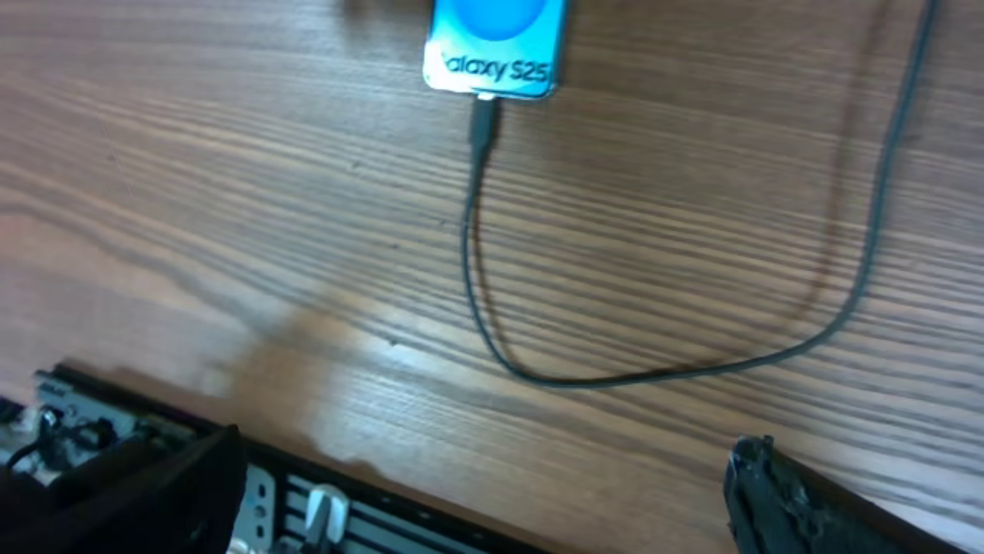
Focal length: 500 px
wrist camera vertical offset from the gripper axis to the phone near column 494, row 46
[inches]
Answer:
2.8 inches up.
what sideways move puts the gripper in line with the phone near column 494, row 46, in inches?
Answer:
0.1 inches right.
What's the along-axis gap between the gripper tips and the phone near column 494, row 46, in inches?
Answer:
Roughly 8.0 inches.
